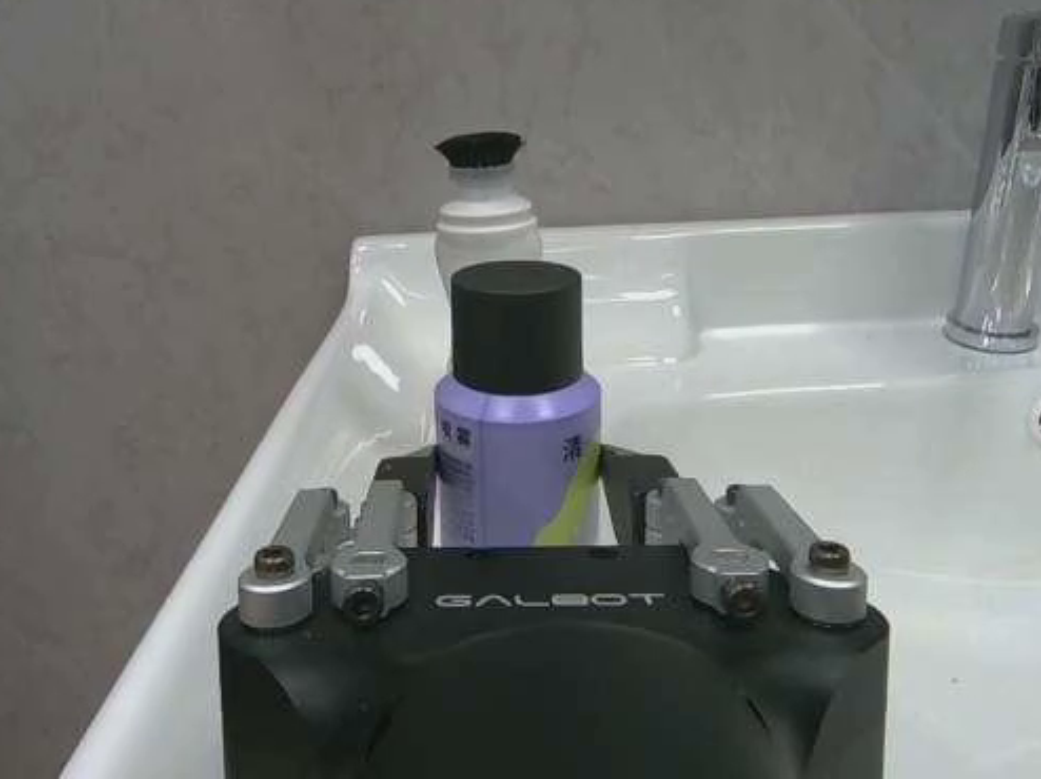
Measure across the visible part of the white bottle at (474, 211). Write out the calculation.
Real span ≈ 3.6 cm
Edge pixels: (437, 218), (528, 201)
Span in pixels = √((528 − 437)² + (218 − 201)²) = 93 px
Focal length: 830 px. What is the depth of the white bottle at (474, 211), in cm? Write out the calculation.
Distance = focal length × real span / span in pixels = 830 × 3.6 / 93 = 32.1 cm
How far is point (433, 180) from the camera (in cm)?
54.4
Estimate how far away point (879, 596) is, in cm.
43.2
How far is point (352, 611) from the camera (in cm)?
12.7
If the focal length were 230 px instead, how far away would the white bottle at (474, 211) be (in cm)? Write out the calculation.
Distance = focal length × real span / span in pixels = 230 × 3.6 / 93 = 8.9 cm
